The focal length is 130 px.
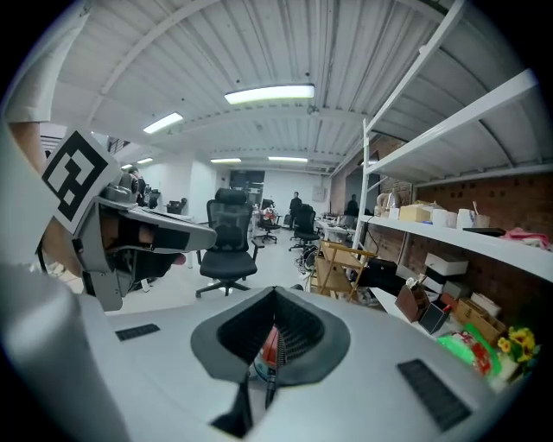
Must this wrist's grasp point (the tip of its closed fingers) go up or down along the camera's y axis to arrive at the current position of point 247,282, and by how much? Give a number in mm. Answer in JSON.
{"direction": "down", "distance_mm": 699}

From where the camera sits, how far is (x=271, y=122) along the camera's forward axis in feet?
8.05

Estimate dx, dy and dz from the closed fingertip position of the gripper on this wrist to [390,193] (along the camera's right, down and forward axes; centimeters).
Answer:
(86.9, -28.4, 65.4)

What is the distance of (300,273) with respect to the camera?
6.575ft

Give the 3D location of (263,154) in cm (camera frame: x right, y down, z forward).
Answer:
(-34.0, -236.5, 408.1)

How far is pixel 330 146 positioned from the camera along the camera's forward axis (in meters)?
3.22

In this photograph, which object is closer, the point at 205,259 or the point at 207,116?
the point at 205,259

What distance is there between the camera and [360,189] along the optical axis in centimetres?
154.3

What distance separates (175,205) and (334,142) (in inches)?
210.28

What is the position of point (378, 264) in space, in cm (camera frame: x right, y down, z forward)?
(81.4, 30.8, 83.2)

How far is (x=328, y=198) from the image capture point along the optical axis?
471.5cm

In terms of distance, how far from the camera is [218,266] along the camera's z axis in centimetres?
107.5

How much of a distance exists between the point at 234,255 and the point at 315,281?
1.06 metres

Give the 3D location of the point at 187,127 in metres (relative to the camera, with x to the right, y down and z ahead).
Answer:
(-2.005, -2.281, 2.290)

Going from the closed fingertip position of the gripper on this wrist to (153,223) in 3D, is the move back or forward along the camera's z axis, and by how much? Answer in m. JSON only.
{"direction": "back", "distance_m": 0.019}

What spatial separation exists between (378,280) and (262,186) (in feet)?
15.32

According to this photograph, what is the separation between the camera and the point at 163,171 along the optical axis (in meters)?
3.76

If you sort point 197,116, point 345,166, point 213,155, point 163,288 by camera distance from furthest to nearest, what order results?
point 213,155, point 345,166, point 197,116, point 163,288

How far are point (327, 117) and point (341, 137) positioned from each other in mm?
1158

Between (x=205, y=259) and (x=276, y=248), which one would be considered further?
(x=276, y=248)

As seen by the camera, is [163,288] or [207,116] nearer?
[163,288]

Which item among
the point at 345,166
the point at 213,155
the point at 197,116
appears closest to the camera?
the point at 197,116

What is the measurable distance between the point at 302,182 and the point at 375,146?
2997 mm

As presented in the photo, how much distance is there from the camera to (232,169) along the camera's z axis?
4779 mm

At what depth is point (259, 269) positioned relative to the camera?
1.99 meters

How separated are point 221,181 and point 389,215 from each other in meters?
5.26

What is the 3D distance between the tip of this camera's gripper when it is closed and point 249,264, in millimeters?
1152
